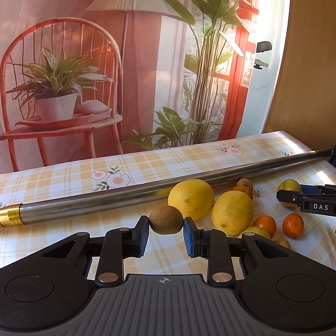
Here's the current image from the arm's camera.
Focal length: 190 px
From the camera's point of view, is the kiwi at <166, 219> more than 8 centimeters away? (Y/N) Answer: Y.
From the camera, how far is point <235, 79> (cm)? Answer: 65.9 centimeters.
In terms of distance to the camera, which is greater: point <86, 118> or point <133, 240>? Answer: Point <86, 118>.
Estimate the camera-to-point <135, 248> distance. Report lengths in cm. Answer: 9.9 centimeters.
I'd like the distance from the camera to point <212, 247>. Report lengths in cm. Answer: 8.3 centimeters.
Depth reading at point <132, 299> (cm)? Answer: 4.8 centimeters.
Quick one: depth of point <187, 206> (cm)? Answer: 22.7 centimeters.
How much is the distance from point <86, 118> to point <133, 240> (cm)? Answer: 57.5 centimeters.
